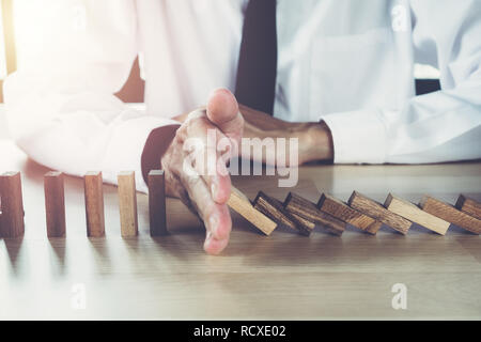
Quick check: how far is the wooden domino block near 416,215 from the surface at 305,285?
A. 0.03m B. 0.18m C. 0.05m D. 0.10m
B

Compute the depth of the wooden domino block near 416,215 in camera coordinates.
A. 0.48m B. 0.79m
B

Estimate the camera's range to the surface at 229,264.
A. 2.98m B. 0.72m C. 0.35m D. 1.46m
B

Camera distance of the surface at 104,290?
A. 0.16m B. 0.32m C. 1.38m D. 0.67m
D

What is the true 3D distance from the surface at 104,290 to the surface at 229,264?
A. 0.12m B. 0.26m C. 0.06m D. 0.58m
A

The surface at 305,285 — depth?
A. 0.43m B. 0.28m C. 0.18m D. 0.67m
D

